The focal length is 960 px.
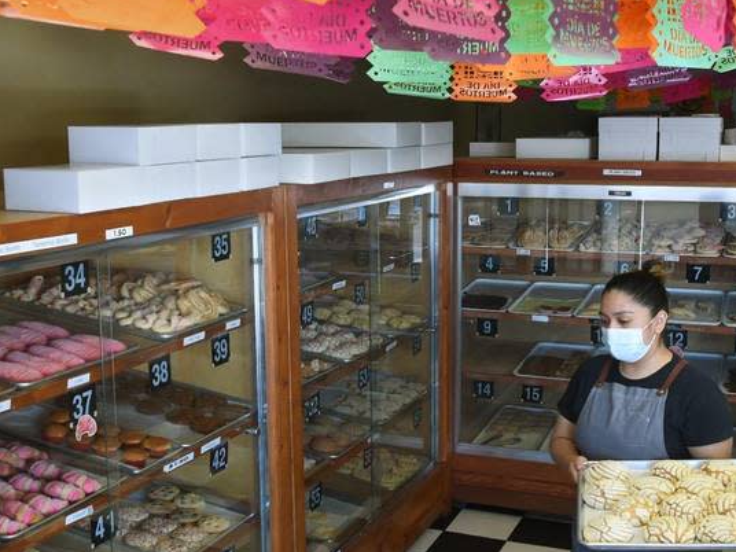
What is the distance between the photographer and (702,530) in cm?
269

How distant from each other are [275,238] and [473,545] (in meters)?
2.30

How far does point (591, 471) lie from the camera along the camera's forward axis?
2872 mm

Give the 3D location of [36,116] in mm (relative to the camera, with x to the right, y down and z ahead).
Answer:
(-1233, -594, 3474)

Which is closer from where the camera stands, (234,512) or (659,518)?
(659,518)

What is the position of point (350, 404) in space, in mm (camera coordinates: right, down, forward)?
(-89, 605, 4576)

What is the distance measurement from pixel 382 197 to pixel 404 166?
10.3 inches

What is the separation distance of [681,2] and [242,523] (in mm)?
2348

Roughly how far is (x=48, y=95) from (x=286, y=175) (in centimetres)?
97

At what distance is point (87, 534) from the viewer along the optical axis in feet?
9.42

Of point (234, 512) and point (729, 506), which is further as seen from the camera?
point (234, 512)

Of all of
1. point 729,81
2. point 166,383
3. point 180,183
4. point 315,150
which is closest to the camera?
point 180,183

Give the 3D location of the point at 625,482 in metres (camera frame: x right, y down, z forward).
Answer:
(0.72, 0.58, 2.83)

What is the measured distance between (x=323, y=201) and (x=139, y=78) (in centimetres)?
105

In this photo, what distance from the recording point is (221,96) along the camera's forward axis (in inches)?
186

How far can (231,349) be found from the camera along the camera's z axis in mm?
3454

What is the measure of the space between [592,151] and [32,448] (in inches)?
140

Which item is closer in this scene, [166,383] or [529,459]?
[166,383]

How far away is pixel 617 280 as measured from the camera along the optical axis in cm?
297

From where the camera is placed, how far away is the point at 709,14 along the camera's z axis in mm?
3280

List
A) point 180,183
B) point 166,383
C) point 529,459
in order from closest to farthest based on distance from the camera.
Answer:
point 180,183 < point 166,383 < point 529,459

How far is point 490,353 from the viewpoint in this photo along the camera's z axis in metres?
5.62

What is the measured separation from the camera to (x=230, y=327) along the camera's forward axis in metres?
3.31
